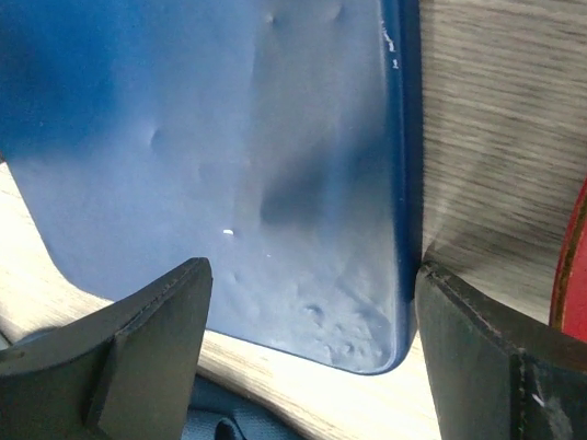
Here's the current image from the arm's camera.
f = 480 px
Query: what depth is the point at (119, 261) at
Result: 21.4 centimetres.
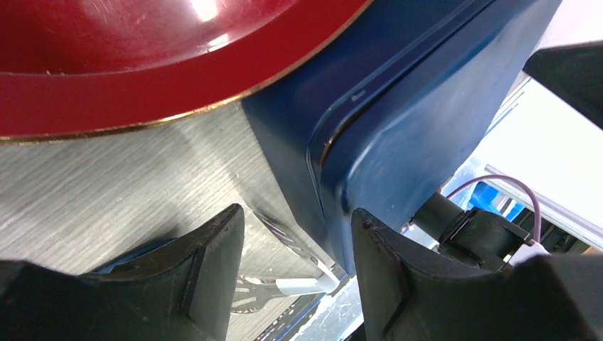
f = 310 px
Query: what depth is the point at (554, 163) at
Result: 61.8 centimetres.
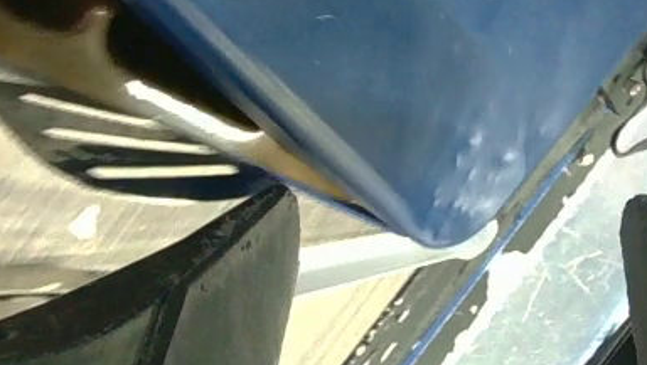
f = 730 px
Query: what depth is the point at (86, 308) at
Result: 8.9 centimetres.
